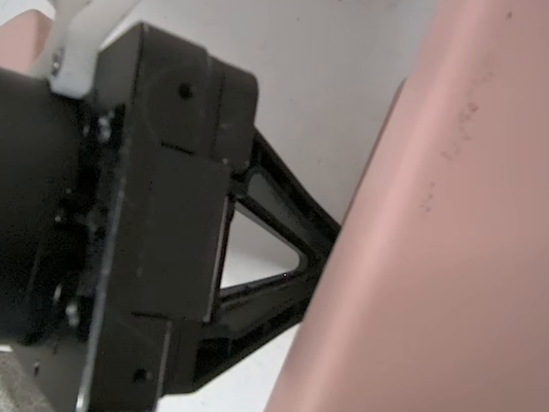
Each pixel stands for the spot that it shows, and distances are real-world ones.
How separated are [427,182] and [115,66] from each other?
0.061 m

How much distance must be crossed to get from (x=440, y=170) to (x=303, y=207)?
0.054 meters

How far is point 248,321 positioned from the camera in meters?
0.143

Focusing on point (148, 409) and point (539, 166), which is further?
point (539, 166)

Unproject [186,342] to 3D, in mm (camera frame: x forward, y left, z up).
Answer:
(99, 17, -25)

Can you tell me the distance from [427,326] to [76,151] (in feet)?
0.246

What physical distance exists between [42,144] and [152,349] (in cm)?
4.2

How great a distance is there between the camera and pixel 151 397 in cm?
8.8

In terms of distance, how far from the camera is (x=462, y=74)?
0.332 feet

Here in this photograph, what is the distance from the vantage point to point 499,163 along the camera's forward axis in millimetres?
106

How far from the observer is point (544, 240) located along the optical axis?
0.368 ft

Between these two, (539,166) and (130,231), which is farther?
(539,166)

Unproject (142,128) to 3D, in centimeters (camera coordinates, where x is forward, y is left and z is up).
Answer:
(8.9, 2.3, 1.2)

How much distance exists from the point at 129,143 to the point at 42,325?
40mm

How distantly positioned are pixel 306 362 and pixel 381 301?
0.056ft

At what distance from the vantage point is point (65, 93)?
0.104 meters

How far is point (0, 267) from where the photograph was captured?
9.4 cm

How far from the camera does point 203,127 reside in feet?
0.316

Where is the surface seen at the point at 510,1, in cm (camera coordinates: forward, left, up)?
(10.5, -4.6, 3.7)

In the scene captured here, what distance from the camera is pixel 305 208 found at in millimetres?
149
